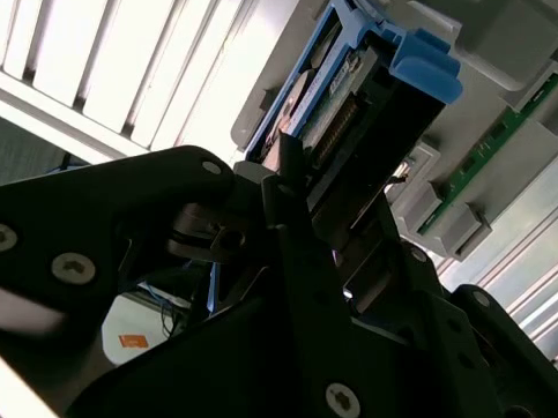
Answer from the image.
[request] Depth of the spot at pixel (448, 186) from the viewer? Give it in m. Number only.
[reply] 0.326
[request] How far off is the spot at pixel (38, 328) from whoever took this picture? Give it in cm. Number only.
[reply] 6.7
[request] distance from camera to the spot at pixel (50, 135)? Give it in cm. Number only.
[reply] 35.7
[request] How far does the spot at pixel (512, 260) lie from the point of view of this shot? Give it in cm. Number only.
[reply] 37.2
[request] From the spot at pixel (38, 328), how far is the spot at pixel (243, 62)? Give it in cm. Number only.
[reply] 27.5
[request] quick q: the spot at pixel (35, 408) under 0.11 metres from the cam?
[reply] yes
